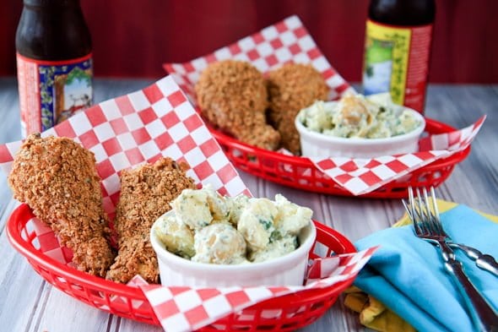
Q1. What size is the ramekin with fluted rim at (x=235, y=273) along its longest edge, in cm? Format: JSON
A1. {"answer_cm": 8.8}

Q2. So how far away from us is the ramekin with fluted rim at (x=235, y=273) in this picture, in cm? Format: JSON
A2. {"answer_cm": 71.8}

